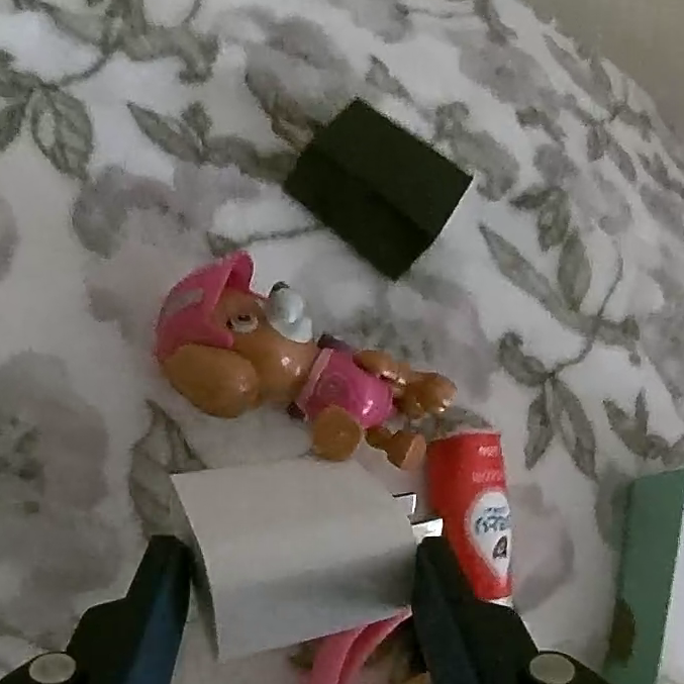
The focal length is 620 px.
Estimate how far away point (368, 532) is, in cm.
11.8
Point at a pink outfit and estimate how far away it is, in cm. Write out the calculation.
Pixel: (338, 381)
Edge pixels: (310, 376), (389, 415)
Apparent span = √((389 − 310)² + (415 − 376)²) = 88 px
Physical span ≈ 2.3 cm
Depth = focal length × physical span / apparent span = 620 × 2.3 / 88 = 16.2 cm
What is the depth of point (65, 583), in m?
0.147
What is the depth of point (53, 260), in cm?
17.0
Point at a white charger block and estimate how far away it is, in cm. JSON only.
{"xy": [305, 546], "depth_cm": 11.4}
